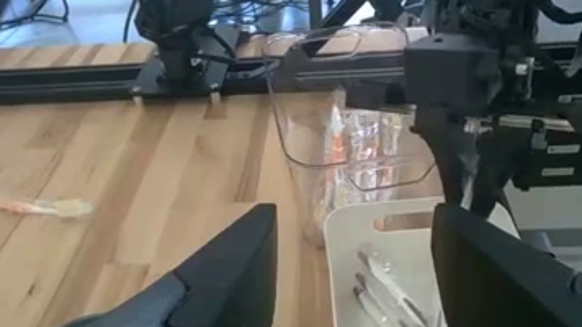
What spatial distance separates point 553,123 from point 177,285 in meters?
0.290

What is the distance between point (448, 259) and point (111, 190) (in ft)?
1.794

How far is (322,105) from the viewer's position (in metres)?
0.684

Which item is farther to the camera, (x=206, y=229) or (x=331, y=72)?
(x=331, y=72)

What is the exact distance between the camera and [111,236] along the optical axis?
538 mm

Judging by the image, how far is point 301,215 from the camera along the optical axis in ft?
1.765

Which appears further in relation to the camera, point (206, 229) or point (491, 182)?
point (206, 229)

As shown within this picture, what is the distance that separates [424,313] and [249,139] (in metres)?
0.320

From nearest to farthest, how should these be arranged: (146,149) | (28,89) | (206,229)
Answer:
(206,229) < (146,149) < (28,89)

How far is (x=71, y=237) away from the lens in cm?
54.1

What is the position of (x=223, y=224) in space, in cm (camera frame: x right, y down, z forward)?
(-6.7, 6.0, 53.8)

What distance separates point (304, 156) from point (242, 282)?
540mm

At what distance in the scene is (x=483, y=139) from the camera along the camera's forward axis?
0.330 meters

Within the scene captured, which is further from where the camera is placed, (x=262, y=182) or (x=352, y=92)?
(x=262, y=182)

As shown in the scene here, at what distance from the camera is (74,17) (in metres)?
3.149

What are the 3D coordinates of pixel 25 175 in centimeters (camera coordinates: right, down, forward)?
(-30.8, 1.3, 63.0)

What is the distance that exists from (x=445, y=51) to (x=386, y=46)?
0.432 meters

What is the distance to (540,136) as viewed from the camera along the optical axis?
312 mm

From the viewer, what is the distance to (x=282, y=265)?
0.489 m

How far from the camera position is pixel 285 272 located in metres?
0.483

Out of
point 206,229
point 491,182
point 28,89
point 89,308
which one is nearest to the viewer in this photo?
point 491,182

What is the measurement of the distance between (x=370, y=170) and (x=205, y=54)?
0.309m

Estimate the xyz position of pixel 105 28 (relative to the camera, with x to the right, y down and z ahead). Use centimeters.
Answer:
(-104.1, -76.2, 297.9)
